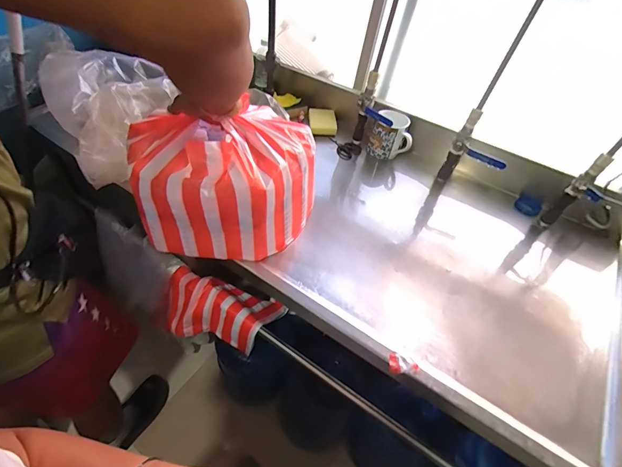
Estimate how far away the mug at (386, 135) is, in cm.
94.4
